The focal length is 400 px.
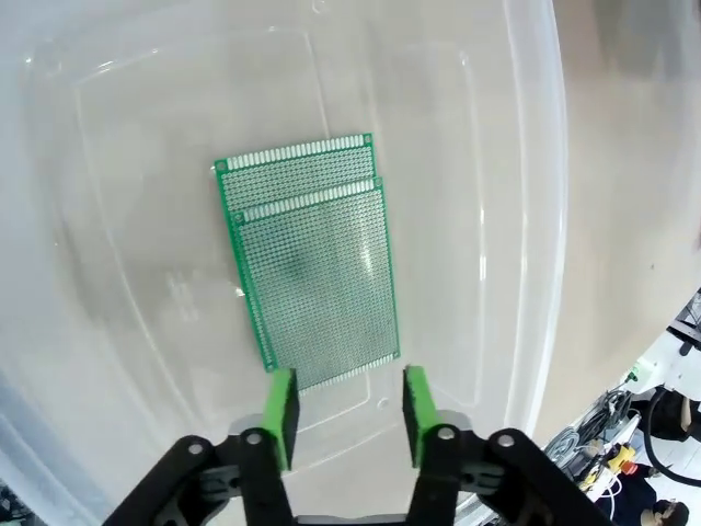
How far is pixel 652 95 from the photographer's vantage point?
306 millimetres

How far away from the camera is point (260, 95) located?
0.546 feet

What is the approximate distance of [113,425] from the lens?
0.618 feet

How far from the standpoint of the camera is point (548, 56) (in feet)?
0.750

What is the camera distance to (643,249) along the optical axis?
38.6 centimetres

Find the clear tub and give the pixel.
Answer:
(527,218)

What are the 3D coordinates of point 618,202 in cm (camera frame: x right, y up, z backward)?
(26.3, 6.4, -32.5)

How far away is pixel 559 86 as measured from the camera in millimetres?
243

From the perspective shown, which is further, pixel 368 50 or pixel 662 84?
pixel 662 84

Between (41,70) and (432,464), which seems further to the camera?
(41,70)

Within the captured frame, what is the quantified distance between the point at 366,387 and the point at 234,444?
6.29 inches

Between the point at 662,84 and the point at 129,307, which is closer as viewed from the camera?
the point at 129,307

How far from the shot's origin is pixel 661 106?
320 millimetres

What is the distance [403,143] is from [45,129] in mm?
180

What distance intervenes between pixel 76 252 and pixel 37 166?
4.5 centimetres

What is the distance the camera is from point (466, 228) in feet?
0.811

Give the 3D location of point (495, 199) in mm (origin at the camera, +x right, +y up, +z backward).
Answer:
(96, 45, -250)

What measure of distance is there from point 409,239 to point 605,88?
0.234 m
